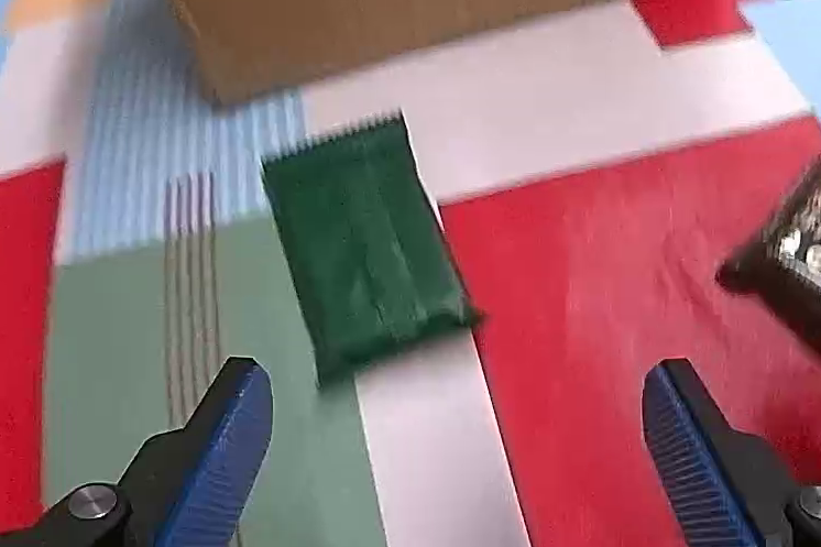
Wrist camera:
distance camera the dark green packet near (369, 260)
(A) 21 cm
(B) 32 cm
(A)

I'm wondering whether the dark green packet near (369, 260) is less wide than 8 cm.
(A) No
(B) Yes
(B)

